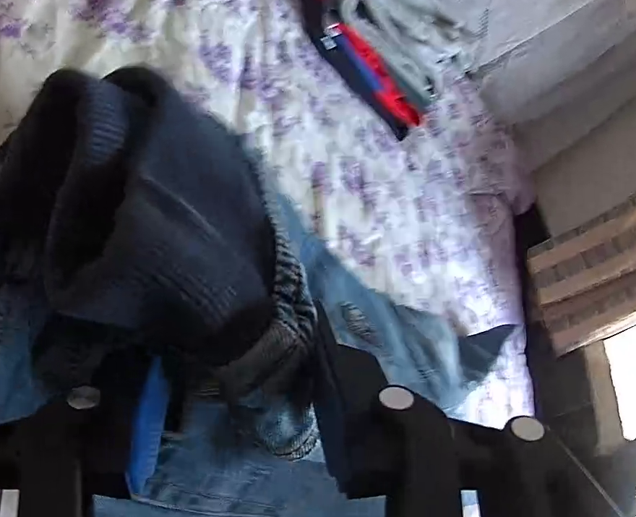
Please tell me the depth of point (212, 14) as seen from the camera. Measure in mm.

It's roughly 318 mm from the lens.

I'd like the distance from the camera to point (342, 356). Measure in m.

The depth is 0.100 m.

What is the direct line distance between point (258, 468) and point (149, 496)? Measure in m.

Around 0.057 m, point to point.

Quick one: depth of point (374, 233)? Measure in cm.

Close to 46.9 cm.

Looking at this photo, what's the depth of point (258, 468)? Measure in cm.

I'd say 17.6 cm.

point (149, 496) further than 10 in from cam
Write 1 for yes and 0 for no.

0

